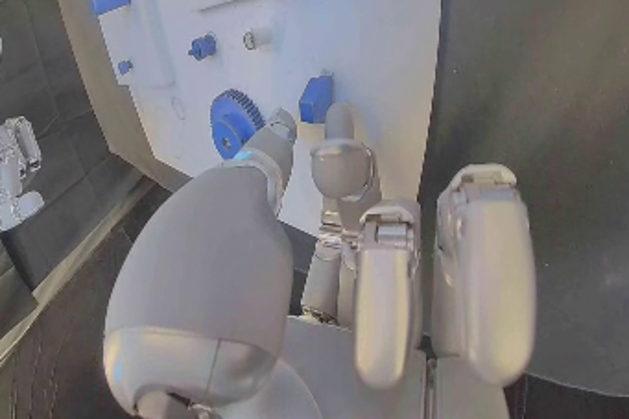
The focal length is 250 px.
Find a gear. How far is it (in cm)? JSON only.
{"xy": [231, 120], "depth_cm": 19.0}
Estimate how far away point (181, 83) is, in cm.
23.4
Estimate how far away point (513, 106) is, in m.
0.091
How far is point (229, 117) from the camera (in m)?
0.192
